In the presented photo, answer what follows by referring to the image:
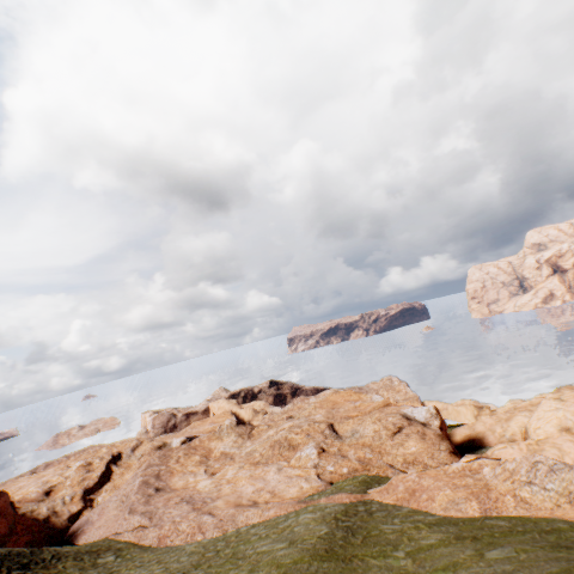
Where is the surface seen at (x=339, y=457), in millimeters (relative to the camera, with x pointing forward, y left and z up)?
(38969, -5328, -17694)

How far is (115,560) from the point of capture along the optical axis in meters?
27.3

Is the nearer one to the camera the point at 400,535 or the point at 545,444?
the point at 400,535

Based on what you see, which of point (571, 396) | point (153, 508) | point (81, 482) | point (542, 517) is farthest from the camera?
point (81, 482)

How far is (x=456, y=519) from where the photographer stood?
20.8 m

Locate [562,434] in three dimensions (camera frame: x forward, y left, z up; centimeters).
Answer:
(3120, -2262, -1232)

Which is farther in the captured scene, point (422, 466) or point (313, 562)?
point (422, 466)

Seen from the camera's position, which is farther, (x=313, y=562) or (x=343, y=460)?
(x=343, y=460)

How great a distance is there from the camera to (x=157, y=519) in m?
34.3

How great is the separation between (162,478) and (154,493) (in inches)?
139

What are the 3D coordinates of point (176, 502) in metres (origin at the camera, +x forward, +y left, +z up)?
(36.83, 10.69, -21.11)

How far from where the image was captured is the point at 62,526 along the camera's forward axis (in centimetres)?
4515

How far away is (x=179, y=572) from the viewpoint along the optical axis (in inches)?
814

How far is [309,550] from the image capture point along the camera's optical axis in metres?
18.9

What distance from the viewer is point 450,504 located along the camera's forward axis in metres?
22.7

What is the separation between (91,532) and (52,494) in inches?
808

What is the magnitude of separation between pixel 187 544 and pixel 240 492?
8271mm

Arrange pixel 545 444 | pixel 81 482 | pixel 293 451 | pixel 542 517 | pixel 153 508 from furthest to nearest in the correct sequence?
pixel 81 482
pixel 293 451
pixel 153 508
pixel 545 444
pixel 542 517

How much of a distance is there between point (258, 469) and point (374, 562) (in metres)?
25.6

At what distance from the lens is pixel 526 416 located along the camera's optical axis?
4532cm

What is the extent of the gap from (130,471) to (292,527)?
144ft

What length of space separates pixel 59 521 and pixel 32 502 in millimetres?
9481

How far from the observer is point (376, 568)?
16199 millimetres
